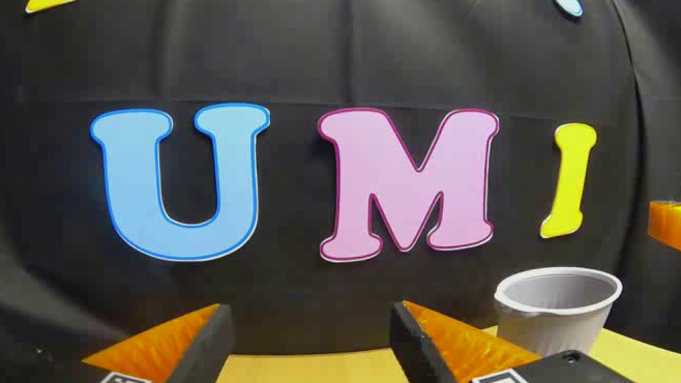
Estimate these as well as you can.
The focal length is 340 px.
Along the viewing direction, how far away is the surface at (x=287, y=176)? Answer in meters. 0.494
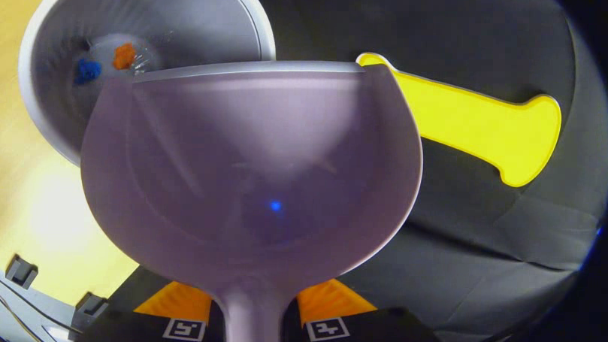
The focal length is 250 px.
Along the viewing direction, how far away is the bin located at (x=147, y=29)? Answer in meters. 0.152
